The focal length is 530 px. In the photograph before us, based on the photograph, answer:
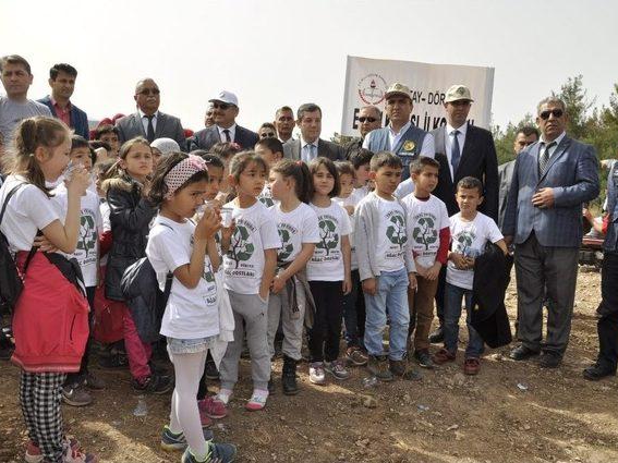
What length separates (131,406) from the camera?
387 cm

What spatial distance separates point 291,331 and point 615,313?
10.4ft

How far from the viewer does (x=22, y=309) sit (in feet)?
9.01

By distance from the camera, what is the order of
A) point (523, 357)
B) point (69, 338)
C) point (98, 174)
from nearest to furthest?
point (69, 338), point (98, 174), point (523, 357)

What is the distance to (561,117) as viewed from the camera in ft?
17.5

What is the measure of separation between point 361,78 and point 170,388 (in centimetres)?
564

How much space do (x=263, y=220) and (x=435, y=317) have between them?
157 inches

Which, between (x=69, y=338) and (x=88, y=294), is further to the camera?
(x=88, y=294)

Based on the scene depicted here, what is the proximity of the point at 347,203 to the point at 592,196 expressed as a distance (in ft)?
7.70

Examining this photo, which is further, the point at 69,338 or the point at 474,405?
the point at 474,405

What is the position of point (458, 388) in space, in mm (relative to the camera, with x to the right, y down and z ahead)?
(1320, 1387, 4713)

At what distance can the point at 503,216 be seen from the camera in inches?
227

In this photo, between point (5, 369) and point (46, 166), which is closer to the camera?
point (46, 166)

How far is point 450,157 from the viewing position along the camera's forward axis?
570 cm

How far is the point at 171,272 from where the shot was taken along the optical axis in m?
2.99

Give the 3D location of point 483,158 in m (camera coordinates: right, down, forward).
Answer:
(1.85, -0.77, 5.64)

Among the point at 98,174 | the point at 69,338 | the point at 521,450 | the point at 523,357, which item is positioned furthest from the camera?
the point at 523,357

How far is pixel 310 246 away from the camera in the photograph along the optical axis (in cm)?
408

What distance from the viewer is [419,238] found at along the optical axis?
4891 mm

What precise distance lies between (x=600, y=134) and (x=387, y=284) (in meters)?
21.1

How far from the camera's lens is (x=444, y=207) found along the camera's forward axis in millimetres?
4964

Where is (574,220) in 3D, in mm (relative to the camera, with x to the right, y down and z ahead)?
(2604, -107, 5212)

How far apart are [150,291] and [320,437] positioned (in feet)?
5.24
